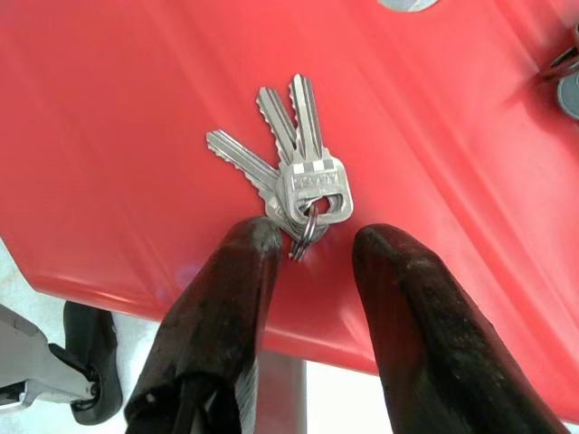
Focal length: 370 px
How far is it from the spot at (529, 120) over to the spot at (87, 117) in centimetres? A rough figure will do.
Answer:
14
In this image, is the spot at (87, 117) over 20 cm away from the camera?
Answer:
No.
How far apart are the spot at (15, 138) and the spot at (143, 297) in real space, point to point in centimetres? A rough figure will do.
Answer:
6
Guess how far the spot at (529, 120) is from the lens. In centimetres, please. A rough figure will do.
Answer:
12
